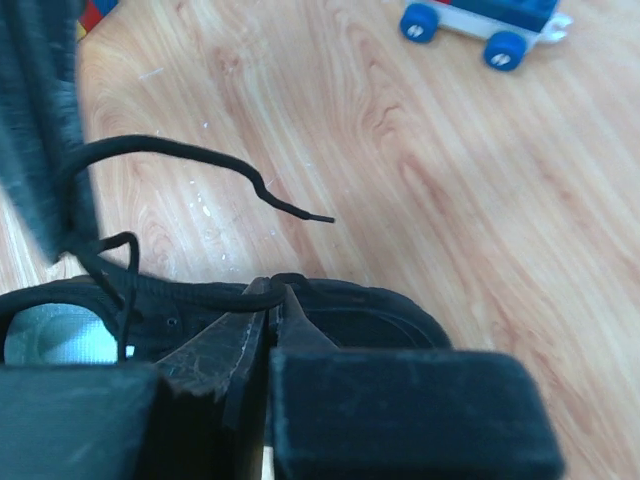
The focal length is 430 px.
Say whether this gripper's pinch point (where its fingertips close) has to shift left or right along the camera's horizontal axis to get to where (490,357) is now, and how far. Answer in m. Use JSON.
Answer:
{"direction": "right", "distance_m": 0.031}

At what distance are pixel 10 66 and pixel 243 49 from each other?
0.290 meters

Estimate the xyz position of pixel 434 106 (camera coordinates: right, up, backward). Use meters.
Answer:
(0.083, 0.098, -0.322)

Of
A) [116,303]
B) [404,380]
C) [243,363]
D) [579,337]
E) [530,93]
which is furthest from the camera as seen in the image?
[530,93]

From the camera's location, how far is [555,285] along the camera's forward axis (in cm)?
29.1

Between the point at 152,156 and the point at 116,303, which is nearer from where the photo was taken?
the point at 116,303

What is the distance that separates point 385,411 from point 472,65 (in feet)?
1.127

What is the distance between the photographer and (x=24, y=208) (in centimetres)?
9.3

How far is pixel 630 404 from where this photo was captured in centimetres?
27.4

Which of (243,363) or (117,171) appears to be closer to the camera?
(243,363)

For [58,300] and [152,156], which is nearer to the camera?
[58,300]

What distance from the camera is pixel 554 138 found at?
31.0cm

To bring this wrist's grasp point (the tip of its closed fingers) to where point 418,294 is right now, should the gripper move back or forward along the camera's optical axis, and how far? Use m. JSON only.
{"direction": "forward", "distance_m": 0.148}

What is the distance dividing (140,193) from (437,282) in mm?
231

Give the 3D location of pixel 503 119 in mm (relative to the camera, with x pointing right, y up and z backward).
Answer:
(130, 86, -316)

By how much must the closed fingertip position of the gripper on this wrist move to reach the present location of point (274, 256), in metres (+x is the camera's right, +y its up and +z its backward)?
(-0.016, 0.005, -0.160)

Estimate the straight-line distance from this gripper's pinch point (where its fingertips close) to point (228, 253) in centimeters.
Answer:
17.1

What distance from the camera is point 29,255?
0.323 m

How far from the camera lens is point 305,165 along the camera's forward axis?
1.051 ft

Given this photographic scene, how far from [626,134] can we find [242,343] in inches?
12.87

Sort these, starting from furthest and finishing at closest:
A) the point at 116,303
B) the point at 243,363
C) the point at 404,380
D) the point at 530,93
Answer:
the point at 530,93 > the point at 116,303 > the point at 243,363 > the point at 404,380

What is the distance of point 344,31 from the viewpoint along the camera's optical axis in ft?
1.116

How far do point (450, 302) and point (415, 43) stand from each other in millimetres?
197

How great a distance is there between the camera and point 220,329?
0.318 ft

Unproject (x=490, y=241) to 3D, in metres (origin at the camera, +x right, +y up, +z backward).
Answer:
(0.115, -0.001, -0.299)

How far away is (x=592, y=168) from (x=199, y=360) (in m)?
0.315

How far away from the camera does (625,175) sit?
30.1cm
